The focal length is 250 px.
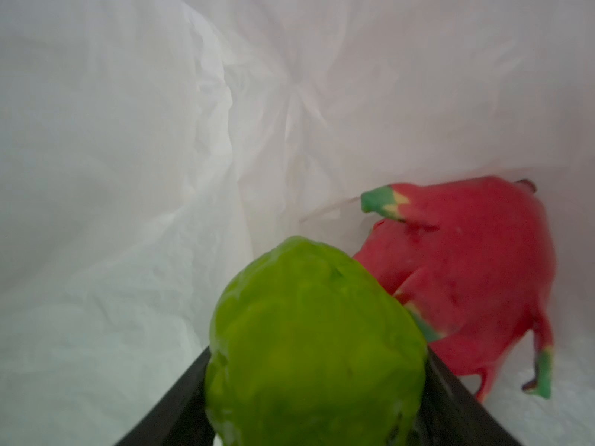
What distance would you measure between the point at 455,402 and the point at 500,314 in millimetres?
54

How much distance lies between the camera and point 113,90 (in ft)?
0.870

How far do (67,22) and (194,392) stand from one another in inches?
13.92

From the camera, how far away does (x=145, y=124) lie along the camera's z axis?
262 millimetres

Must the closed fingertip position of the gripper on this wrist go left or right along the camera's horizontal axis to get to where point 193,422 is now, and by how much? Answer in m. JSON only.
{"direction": "left", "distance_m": 0.037}

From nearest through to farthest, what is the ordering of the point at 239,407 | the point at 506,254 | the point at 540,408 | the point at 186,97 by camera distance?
the point at 239,407 < the point at 506,254 < the point at 540,408 < the point at 186,97

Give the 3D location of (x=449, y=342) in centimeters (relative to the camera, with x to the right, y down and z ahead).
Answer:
(6.2, 4.5, 9.7)

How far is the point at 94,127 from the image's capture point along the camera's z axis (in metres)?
0.271

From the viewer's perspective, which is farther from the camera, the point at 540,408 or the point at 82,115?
the point at 82,115

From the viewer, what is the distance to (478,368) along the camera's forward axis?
9.9cm

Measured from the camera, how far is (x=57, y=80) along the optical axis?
27.1 centimetres

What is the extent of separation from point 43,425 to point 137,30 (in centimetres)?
36.0

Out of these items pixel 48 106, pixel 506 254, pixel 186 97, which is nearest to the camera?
pixel 506 254

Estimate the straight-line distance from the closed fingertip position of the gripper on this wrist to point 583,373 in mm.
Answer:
136

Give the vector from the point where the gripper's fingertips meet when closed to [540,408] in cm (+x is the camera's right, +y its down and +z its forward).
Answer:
(11.7, 4.1, 2.4)

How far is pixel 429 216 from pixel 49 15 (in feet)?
1.267

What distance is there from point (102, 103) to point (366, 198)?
29.4 centimetres

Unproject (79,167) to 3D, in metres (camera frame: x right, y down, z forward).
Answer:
(-0.221, -0.053, 0.274)

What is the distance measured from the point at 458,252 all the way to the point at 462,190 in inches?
1.10

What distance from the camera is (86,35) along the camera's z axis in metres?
0.261

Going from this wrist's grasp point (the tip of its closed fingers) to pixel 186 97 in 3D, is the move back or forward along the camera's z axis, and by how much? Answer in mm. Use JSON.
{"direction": "forward", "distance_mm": 151}

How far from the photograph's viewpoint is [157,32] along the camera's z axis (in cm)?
24.4

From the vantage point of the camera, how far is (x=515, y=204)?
0.100m

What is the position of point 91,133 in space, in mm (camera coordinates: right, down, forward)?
(-207, -86, 271)

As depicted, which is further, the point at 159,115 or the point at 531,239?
the point at 159,115

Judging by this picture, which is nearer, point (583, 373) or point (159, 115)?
point (583, 373)

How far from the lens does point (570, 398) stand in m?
0.114
